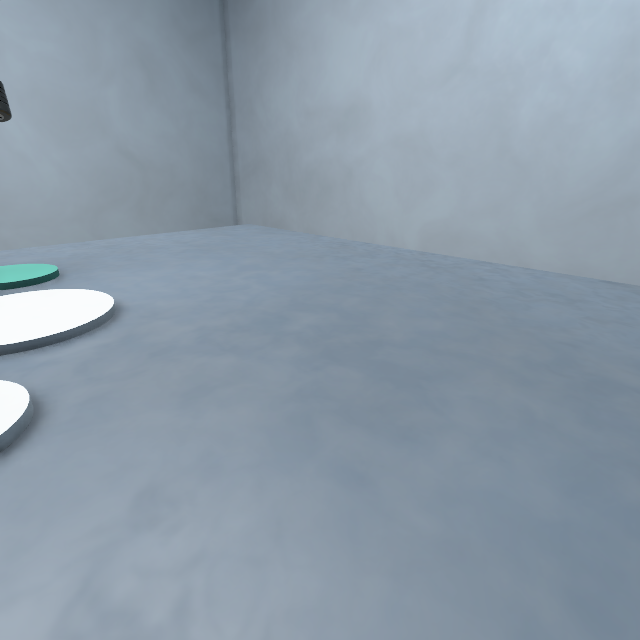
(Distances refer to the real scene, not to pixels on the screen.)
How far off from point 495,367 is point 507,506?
0.172m

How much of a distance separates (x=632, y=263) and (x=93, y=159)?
2738 mm

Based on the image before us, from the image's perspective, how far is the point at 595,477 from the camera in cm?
22.0

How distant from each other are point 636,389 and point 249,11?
2.896 metres

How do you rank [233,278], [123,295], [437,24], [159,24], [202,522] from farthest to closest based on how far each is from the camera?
[159,24], [437,24], [233,278], [123,295], [202,522]

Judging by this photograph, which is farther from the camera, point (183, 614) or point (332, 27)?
point (332, 27)

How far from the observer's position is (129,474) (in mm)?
214

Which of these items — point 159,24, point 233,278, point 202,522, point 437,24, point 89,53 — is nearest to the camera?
point 202,522

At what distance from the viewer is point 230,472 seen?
0.217 metres

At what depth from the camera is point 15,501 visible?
195mm

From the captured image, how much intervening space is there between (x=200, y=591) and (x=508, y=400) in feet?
0.851

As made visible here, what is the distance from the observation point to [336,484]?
210 mm

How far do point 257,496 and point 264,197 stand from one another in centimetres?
265.2

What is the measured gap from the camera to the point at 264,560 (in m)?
0.168

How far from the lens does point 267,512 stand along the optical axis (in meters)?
0.192

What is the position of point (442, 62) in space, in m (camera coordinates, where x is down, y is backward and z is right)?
(-1.195, -1.616, 0.568)

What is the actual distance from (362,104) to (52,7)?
1.621 meters

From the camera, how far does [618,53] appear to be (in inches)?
49.27

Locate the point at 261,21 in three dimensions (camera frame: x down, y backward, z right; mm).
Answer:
(-1882, -2195, -369)

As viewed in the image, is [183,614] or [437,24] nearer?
[183,614]

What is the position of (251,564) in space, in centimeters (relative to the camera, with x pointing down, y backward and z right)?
(11.7, -16.6, -3.3)

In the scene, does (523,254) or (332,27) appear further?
(332,27)

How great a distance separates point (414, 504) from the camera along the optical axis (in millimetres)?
199
